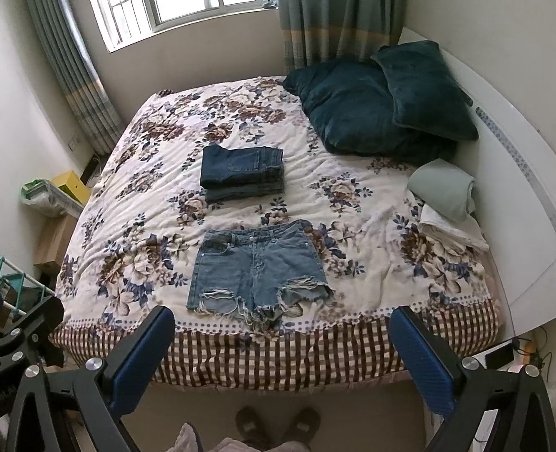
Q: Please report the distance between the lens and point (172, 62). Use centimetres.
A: 160.7cm
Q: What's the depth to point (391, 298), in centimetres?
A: 72.4cm
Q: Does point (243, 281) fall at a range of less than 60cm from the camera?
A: no
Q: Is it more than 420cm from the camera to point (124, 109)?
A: no
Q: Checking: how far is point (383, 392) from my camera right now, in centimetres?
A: 91.1cm
